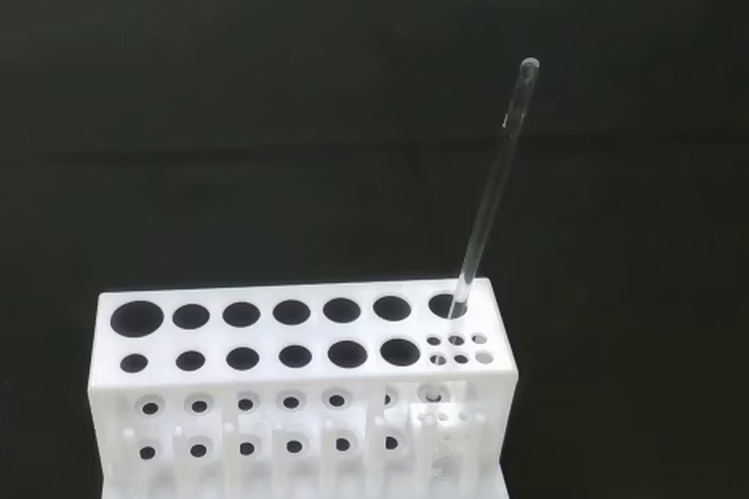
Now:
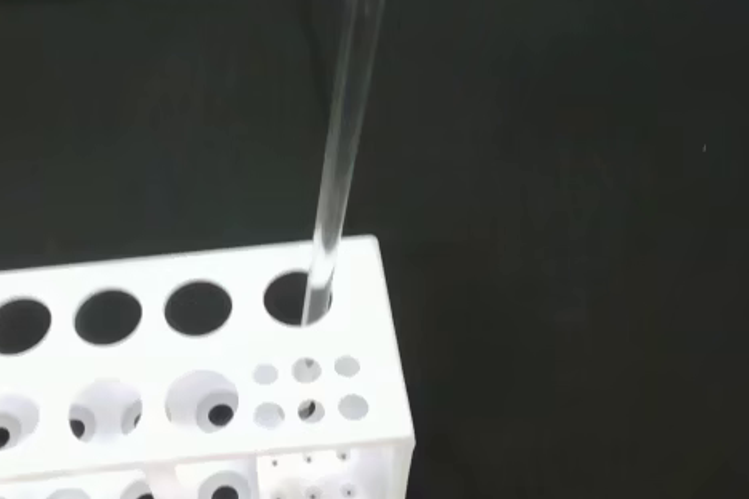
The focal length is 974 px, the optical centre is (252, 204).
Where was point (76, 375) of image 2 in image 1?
[329, 336]
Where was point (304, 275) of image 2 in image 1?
[451, 295]
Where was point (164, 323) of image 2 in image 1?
[374, 314]
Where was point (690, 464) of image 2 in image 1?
[674, 438]
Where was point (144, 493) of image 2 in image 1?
[340, 437]
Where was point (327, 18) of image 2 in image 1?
[431, 178]
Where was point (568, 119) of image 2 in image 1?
[592, 246]
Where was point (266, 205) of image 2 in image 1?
hidden
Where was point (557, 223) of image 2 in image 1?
[588, 304]
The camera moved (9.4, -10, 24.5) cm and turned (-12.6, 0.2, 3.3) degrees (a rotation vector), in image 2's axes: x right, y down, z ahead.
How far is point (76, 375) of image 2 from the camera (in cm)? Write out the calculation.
In image 1: (329, 336)
Lens distortion: small
Corrected for the turn = (329, 336) rotated by (12.6, -0.2, -3.3) degrees = (326, 116)
Shift in y = 116 - 375 = -259 px
Pixels from centre = 116 - 204 = -88 px
Depth = (focal length * move down - pixels from centre * move ahead) / shift = (974 * (-10) - (-88) * 24.5) / (-259) = (-9740 - (-2156)) / (-259) = -7584 / (-259) = 29.3 cm
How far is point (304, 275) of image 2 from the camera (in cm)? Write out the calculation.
In image 1: (451, 295)
Lens distortion: small
Corrected for the turn = (451, 295) rotated by (12.6, -0.2, -3.3) degrees = (447, 68)
Shift in y = 68 - 275 = -207 px
Pixels from centre = 68 - 204 = -136 px
Depth = (focal length * move down - pixels from centre * move ahead) / shift = (974 * (-10) - (-136) * 24.5) / (-207) = (-9740 - (-3332)) / (-207) = -6408 / (-207) = 31.0 cm
